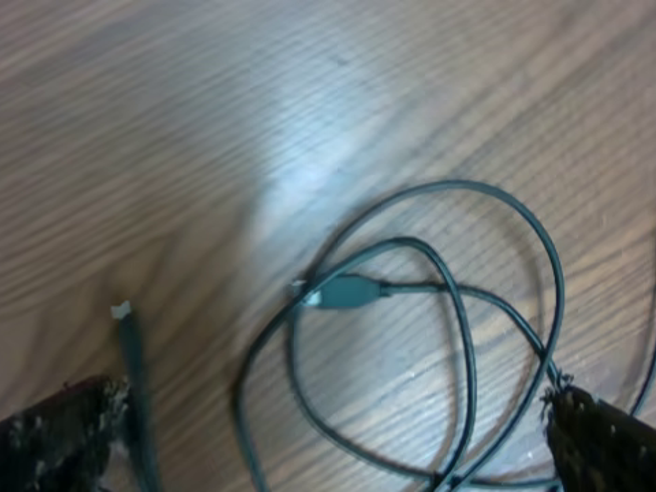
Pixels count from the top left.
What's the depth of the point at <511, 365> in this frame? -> approximately 24.0 cm
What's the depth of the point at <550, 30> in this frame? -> approximately 22.4 cm
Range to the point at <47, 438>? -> approximately 7.4 cm
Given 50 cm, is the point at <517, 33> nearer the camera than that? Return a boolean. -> true
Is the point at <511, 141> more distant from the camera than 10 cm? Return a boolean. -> true
